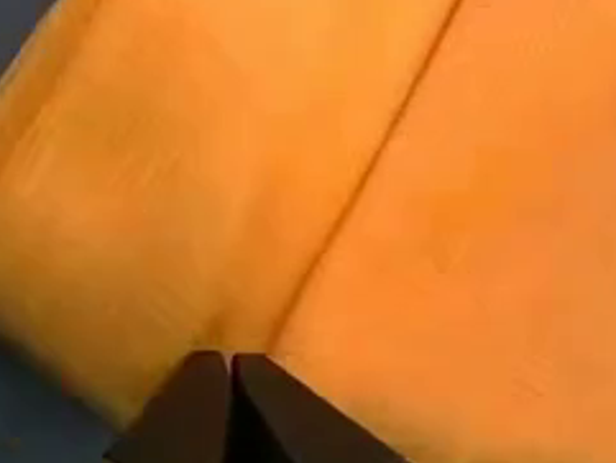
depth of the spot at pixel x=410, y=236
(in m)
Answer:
0.127 metres
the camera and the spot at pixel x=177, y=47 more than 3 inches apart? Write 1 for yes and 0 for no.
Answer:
1
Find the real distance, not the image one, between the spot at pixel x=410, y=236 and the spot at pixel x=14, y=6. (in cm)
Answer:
6.5 centimetres
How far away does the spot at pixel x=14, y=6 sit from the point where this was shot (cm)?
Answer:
10.2 centimetres
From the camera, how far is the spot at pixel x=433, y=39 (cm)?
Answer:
14.0 centimetres
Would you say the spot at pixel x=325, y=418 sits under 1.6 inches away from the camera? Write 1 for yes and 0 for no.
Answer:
0
